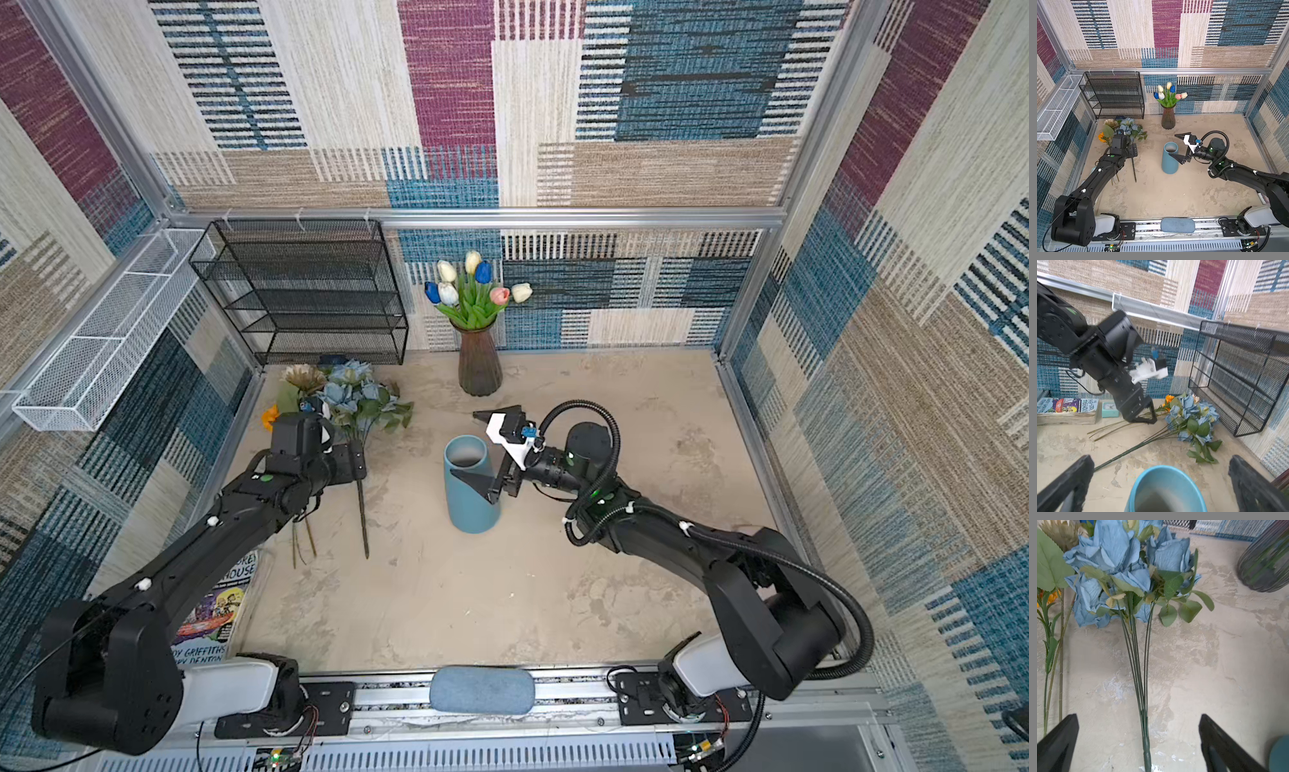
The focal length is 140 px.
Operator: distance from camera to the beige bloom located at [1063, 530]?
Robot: 21.7 cm
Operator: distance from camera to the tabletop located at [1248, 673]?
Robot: 27.7 cm
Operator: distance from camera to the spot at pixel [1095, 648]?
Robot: 22.7 cm
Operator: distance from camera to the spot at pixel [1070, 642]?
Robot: 22.0 cm
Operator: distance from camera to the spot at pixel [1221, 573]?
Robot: 33.8 cm
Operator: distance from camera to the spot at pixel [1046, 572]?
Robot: 20.4 cm
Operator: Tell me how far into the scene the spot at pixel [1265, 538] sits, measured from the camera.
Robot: 28.1 cm
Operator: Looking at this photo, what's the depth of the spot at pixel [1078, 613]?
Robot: 20.3 cm
